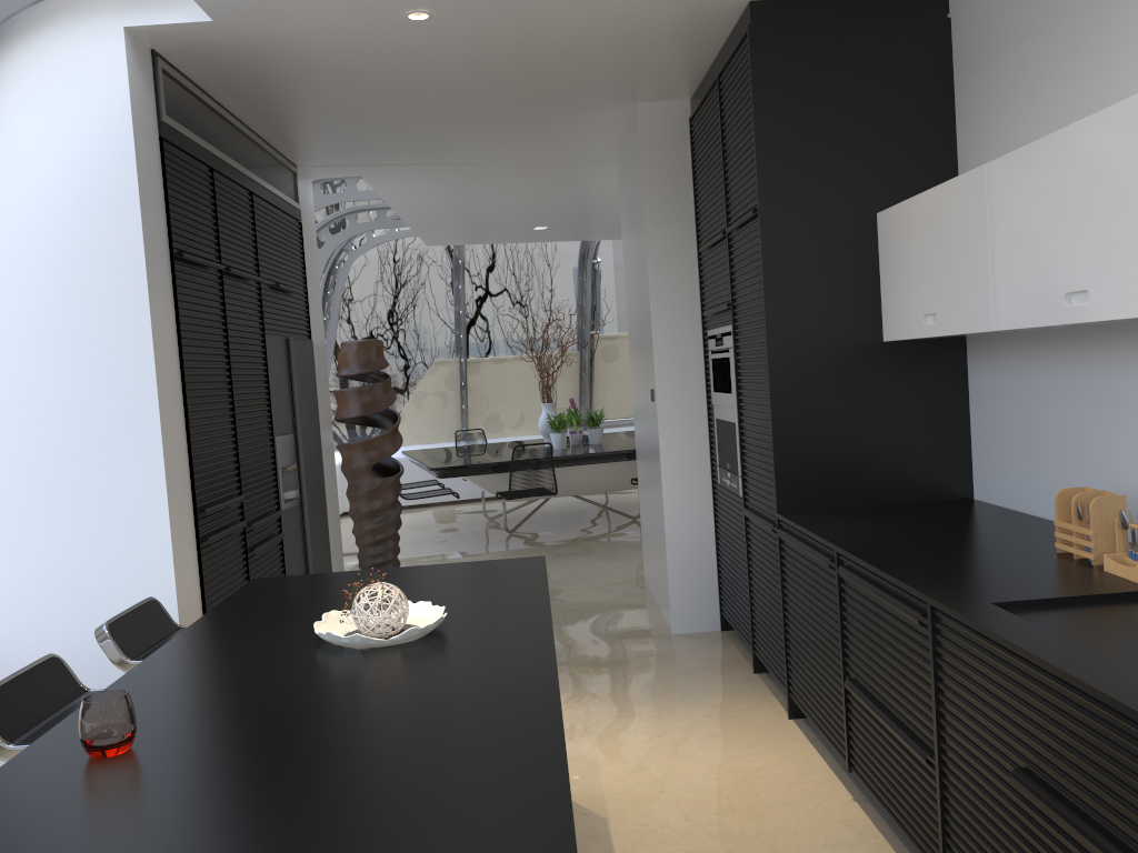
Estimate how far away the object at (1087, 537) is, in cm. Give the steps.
Edges: (1088, 504), (1089, 558)
Physical size ≈ 15.1 cm
Size in the image = √((1089 − 1088)² + (558 − 504)²) = 54 px
Focal length ≈ 990 px
Distance = focal length × physical size ÷ size in the image = 990 × 15.1 ÷ 54 = 276.8 cm
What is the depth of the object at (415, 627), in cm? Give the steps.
Edges: (314, 629), (446, 615)
Physical size ≈ 33.8 cm
Size in the image = √((446 − 314)² + (629 − 615)²) = 133 px
Distance = focal length × physical size ÷ size in the image = 990 × 33.8 ÷ 133 = 251.6 cm
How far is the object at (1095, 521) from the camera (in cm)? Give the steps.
Edges: (1091, 488), (1092, 565)
Physical size ≈ 21.9 cm
Size in the image = √((1092 − 1091)² + (565 − 488)²) = 77 px
Distance = focal length × physical size ÷ size in the image = 990 × 21.9 ÷ 77 = 281.6 cm
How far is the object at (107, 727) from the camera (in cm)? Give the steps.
Edges: (107, 689), (107, 758)
Physical size ≈ 12.4 cm
Size in the image = 758 − 689 = 69 px
Distance = focal length × physical size ÷ size in the image = 990 × 12.4 ÷ 69 = 177.9 cm
